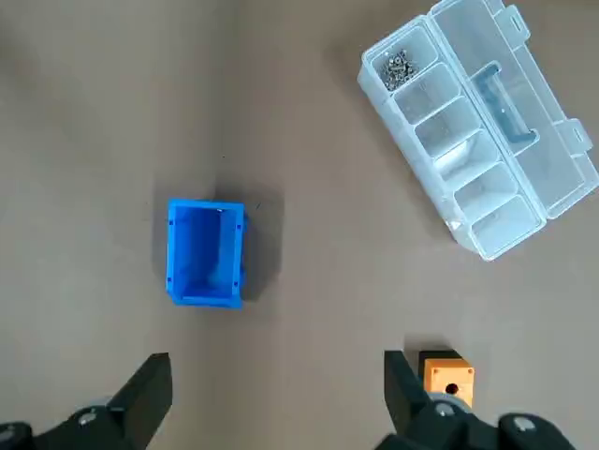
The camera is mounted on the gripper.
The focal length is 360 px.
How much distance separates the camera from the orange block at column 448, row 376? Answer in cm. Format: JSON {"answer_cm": 59.9}
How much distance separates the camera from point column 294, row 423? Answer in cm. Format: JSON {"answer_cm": 66.5}
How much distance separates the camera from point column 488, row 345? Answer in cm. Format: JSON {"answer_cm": 65.4}
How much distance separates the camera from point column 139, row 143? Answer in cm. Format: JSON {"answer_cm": 61.4}
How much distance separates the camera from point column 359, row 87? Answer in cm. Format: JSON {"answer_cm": 60.7}
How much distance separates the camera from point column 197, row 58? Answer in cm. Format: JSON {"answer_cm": 60.0}
